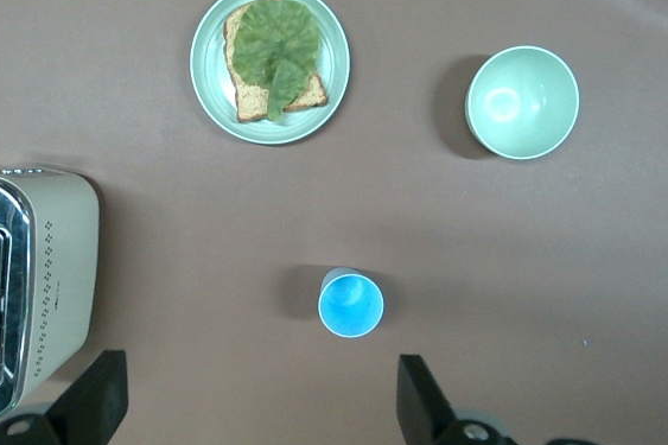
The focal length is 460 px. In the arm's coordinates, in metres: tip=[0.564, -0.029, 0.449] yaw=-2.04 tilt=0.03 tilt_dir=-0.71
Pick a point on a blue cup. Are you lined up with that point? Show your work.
Blue cup: pixel (350, 306)
Going straight down, the gripper lands at: (282, 232)
Gap right in the image ≈ 0.087 m
Gap up in the image ≈ -0.094 m
Image right, in the arm's axes = (cos(yaw), sin(yaw)) = (cos(-2.04), sin(-2.04)) = (-0.452, -0.892)
Image up, in the arm's axes = (-sin(yaw), cos(yaw)) = (0.892, -0.452)
Move = gap right × image right + gap up × image up = 0.087 × (-0.452, -0.892) + (-0.094) × (0.892, -0.452) = (-0.123, -0.035) m
Target = tip + move = (0.564, -0.029) + (-0.123, -0.035) = (0.441, -0.064) m
Distance to move = √((-0.123)² + (-0.035)²) = 0.128 m
Lined up (within 0.02 m)? 0.128 ≥ 0.02, so no
